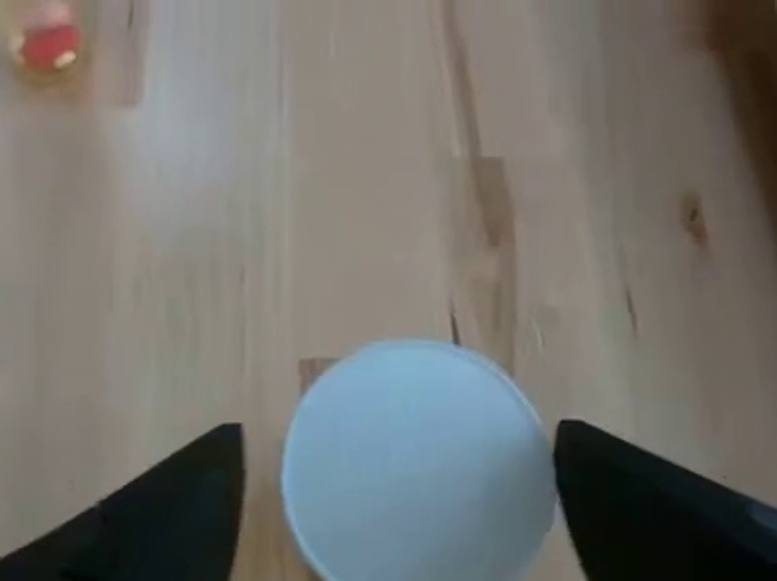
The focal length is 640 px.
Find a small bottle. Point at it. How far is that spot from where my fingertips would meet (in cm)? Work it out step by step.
Where the fingertips would meet: at (417, 455), depth ≈ 10.9 cm
Small bottle: at (34, 49), depth ≈ 18.3 cm
Forward = object depth − fingertip depth = 18.3 − 10.9 = 7.4 cm
Right of the fingertips ≈ -10.4 cm
Down from the fingertips ≈ -10.5 cm
Total distance = √(forward² + right² + down²) = √(7.4² + (-10.4)² + (-10.5)²) = 16.5 cm
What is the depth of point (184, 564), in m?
0.076
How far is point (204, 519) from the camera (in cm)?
8.3
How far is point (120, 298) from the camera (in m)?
0.171
